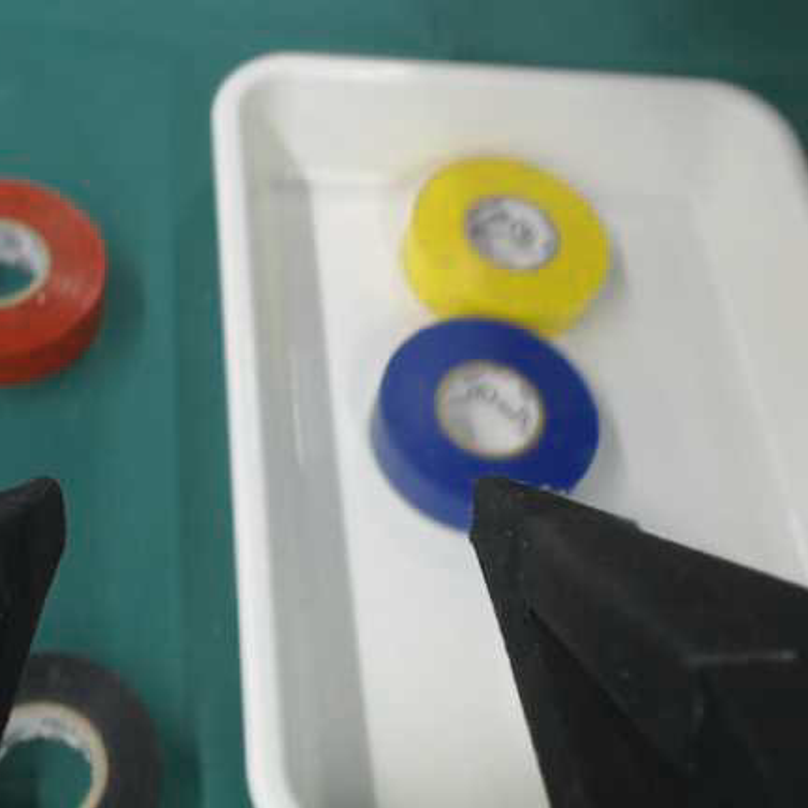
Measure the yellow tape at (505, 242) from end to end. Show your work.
True size ≈ 7.1 cm
Endpoints: (410, 226), (608, 259)
Size in the image = √((608 - 410)² + (259 - 226)²) = 201 px
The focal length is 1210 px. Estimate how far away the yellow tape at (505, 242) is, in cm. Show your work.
Depth = focal length · true size / size in the image = 1210 · 7.1 / 201 = 42.7 cm
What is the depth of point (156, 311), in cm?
41.5
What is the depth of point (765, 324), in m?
0.44
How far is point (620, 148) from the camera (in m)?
0.46
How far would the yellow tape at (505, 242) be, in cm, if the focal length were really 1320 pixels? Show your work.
Depth = focal length · true size / size in the image = 1320 · 7.1 / 201 = 46.6 cm
